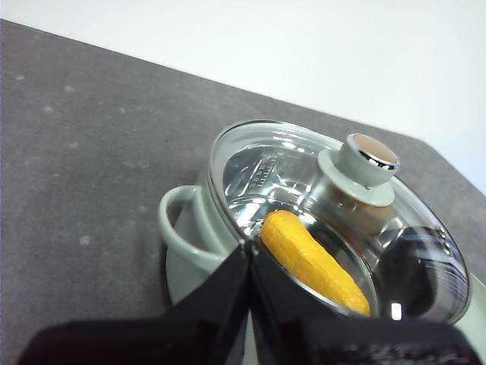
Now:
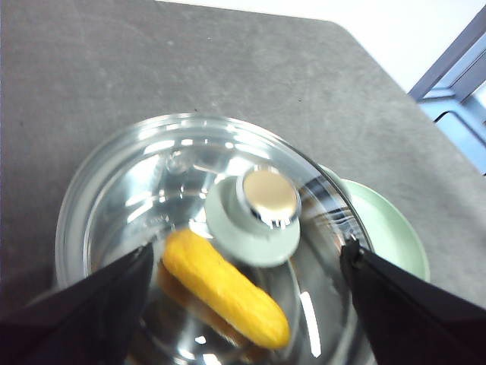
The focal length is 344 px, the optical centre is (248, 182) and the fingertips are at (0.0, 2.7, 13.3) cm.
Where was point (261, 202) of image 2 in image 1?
[368, 151]
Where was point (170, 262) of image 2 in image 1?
[270, 228]
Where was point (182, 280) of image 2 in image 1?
[276, 245]
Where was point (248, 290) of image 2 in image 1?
[334, 265]
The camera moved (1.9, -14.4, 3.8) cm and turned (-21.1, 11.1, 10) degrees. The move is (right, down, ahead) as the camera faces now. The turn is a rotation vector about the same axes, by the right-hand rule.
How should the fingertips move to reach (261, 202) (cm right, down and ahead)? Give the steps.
Match in image 1: (368, 151)
Lens distortion: small
With the camera's turn undone = (368, 151) rotated by (21.1, -11.1, -10) degrees = (287, 1)
Parallax in y = 1 - 202 = -201 px
Pixels from centre = 1 - 182 = -181 px
Depth = (focal length · move down - pixels from centre · move ahead) / parallax = (344 · (-14.4) - (-181) · 3.8) / (-201) = (-4953.6 - (-687.8)) / (-201) = -4265.8 / (-201) = 21.2 cm
Right of the camera = (x - centre x) · depth / focal length = (261 - 248) · 21.2 / 344 = 0.8 cm
Down from the camera = (y - centre y) · depth / focal length = (202 - 182) · 21.2 / 344 = 1.2 cm
Offset = (right, down, depth) - fingertips = (0.8, 1.2, 21.2) - (0.0, 2.7, 13.3) = (0.8, -1.5, 7.9) cm
Is that point where the fingertips would close? no
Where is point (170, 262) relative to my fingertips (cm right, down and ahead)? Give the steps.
Match in image 1: (270, 228)
Lens distortion: small
With the camera's turn undone = (270, 228) rotated by (21.1, -11.1, -10) degrees = (199, 101)
Parallax in y = 101 - 262 = -161 px
Pixels from centre = 101 - 182 = -81 px
Depth = (focal length · move down - pixels from centre · move ahead) / parallax = (344 · (-14.4) - (-81) · 3.8) / (-161) = (-4953.6 - (-307.8)) / (-161) = -4645.8 / (-161) = 28.9 cm
Right of the camera = (x - centre x) · depth / focal length = (170 - 248) · 28.9 / 344 = -6.6 cm
Down from the camera = (y - centre y) · depth / focal length = (262 - 182) · 28.9 / 344 = 6.7 cm
Offset = (right, down, depth) - fingertips = (-6.6, 6.7, 28.9) - (0.0, 2.7, 13.3) = (-6.6, 4.0, 15.6) cm
Is that point where the fingertips would close? no
